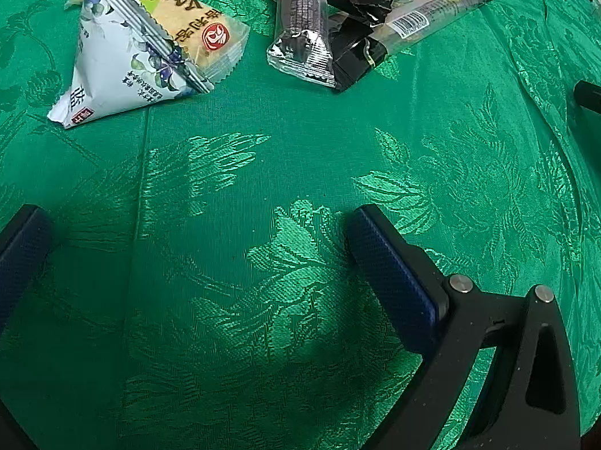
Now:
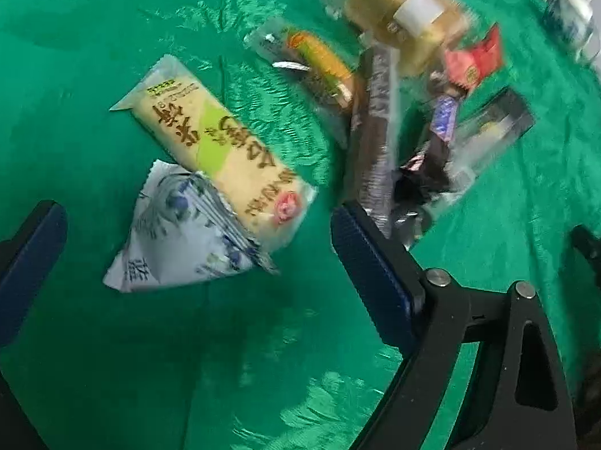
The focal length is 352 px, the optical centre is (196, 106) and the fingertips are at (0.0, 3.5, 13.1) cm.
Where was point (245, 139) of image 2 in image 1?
out of view
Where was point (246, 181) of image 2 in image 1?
[175, 20]
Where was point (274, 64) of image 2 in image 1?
out of view
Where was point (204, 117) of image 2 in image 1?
out of view
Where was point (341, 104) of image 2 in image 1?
out of view
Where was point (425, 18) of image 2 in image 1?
out of view
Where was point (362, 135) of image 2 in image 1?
out of view
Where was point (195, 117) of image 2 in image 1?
out of view
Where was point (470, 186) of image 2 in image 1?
[426, 28]
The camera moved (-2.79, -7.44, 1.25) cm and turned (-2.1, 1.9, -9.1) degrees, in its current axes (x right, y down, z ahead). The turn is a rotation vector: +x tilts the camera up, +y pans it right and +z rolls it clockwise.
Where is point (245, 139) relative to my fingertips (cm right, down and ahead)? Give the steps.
Match in image 1: out of view, so can't triangulate
Estimated depth: about 14.6 cm
Right of the camera = (x - centre x) * depth / focal length = (245 - 196) * 14.6 / 352 = 2.0 cm
Down from the camera = (y - centre y) * depth / focal length = (139 - 106) * 14.6 / 352 = 1.4 cm
Offset = (right, down, depth) - fingertips = (2.0, 1.4, 14.6) - (0.0, 3.5, 13.1) = (2.0, -2.1, 1.5) cm
Between the fingers? no
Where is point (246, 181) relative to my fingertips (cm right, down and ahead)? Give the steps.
Match in image 1: (175, 20)
Lens distortion: small
Without the rotation = (175, 20) rotated by (2.1, -1.9, 9.1) degrees = (178, 3)
Disparity in y = 3 - 181 = -178 px
Pixels from centre = 3 - 106 = -103 px
Depth = (focal length * move down - pixels from centre * move ahead) / disparity = (352 * (-7.44) - (-103) * 1.25) / (-178) = (-2618.88 - (-128.75)) / (-178) = -2490.13 / (-178) = 14.0 cm
Right of the camera = (x - centre x) * depth / focal length = (246 - 196) * 14.0 / 352 = 2.0 cm
Down from the camera = (y - centre y) * depth / focal length = (181 - 106) * 14.0 / 352 = 3.0 cm
Offset = (right, down, depth) - fingertips = (2.0, 3.0, 14.0) - (0.0, 3.5, 13.1) = (2.0, -0.5, 0.9) cm
Between the fingers? maybe
